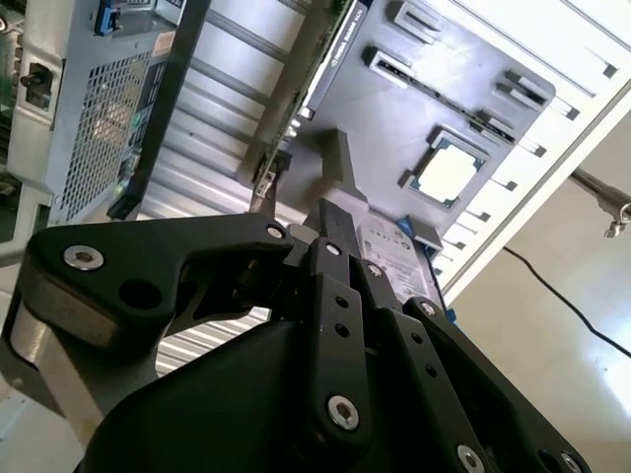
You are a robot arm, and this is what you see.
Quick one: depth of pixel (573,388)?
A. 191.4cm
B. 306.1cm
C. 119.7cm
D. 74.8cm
A.
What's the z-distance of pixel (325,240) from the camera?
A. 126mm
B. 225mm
A.
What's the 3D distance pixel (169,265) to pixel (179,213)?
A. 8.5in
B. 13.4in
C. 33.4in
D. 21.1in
B.
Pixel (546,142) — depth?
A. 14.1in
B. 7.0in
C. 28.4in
A.
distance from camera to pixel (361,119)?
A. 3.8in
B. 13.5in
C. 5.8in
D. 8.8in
B.
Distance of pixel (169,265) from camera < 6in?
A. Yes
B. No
A.
